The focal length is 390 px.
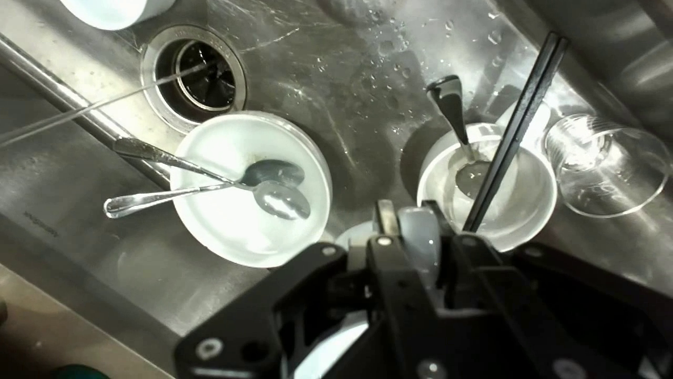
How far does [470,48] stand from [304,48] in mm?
153

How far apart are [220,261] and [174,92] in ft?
0.659

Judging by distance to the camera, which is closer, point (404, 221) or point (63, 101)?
point (404, 221)

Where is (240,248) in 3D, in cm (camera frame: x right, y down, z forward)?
(-10.8, 6.3, 41.9)

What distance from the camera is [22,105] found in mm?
397

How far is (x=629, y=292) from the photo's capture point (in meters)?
0.100

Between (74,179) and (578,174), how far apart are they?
494 millimetres

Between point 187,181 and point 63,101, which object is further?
point 63,101

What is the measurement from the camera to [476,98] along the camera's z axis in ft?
1.187

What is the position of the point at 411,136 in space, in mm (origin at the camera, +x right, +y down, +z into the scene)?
(74, -55, 390)

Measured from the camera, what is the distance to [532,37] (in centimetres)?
32.9

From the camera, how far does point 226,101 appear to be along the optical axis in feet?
1.417

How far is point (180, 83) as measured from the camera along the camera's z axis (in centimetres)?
43.2

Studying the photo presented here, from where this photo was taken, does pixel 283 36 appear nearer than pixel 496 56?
No

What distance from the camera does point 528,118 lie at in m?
0.280

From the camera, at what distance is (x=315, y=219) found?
0.396 m

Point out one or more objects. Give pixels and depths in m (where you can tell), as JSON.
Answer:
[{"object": "drain", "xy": [207, 79], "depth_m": 0.429}, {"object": "glass", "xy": [609, 163]}]

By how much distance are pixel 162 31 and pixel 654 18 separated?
433mm
